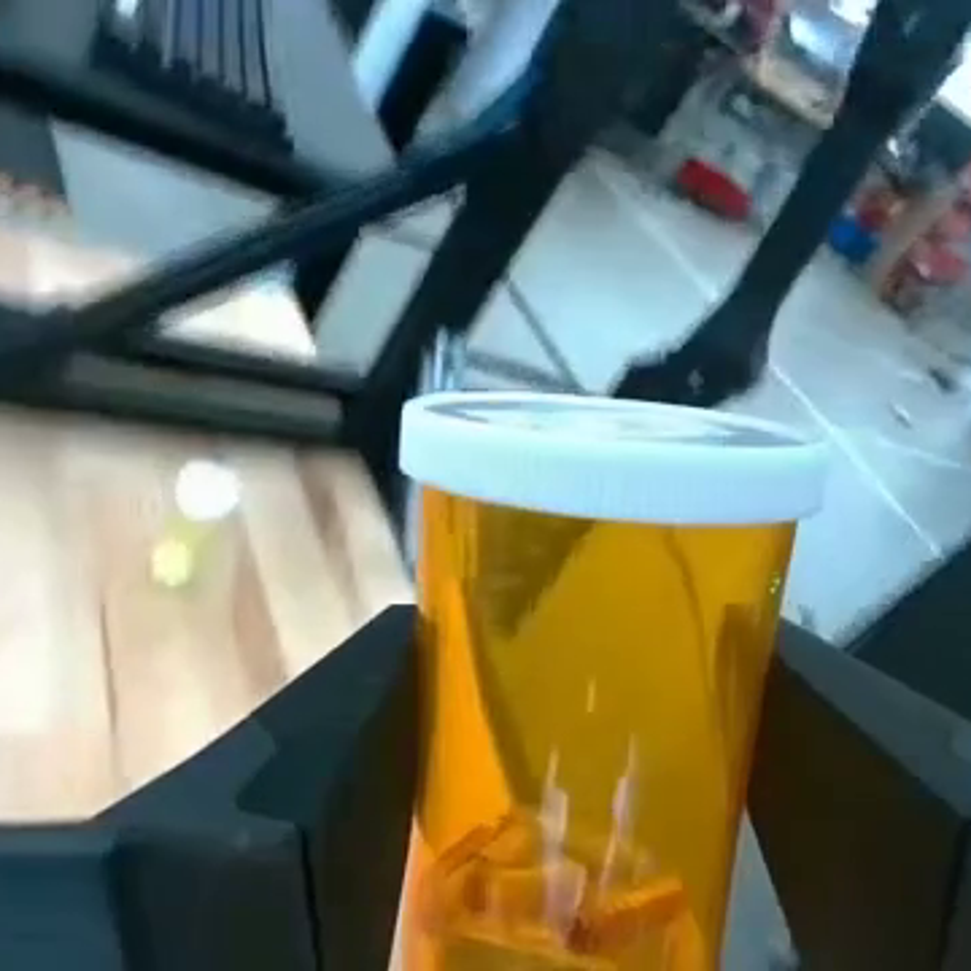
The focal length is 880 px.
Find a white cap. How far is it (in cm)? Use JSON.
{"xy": [546, 454], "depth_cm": 7.5}
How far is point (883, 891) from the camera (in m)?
0.07
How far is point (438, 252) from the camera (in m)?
0.49
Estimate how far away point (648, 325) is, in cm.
360.1
